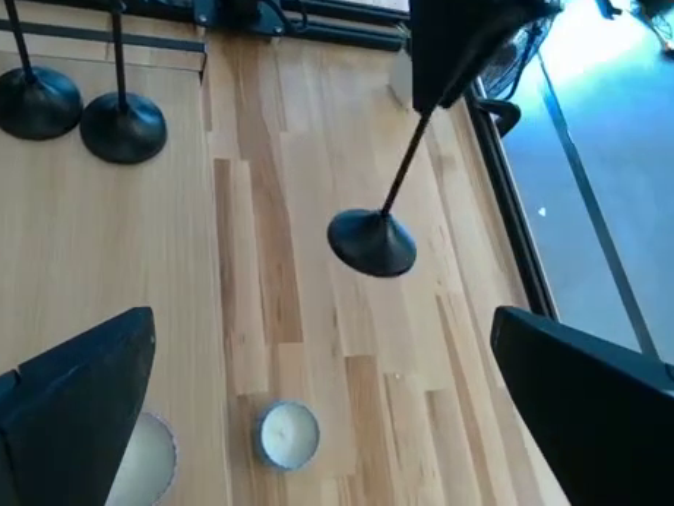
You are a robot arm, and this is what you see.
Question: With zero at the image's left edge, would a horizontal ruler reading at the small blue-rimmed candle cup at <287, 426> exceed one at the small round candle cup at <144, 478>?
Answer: yes

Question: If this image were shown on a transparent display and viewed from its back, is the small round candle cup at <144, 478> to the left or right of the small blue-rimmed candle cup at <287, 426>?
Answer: right

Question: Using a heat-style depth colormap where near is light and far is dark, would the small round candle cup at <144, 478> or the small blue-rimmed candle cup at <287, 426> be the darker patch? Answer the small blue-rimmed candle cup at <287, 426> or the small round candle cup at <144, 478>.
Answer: the small blue-rimmed candle cup

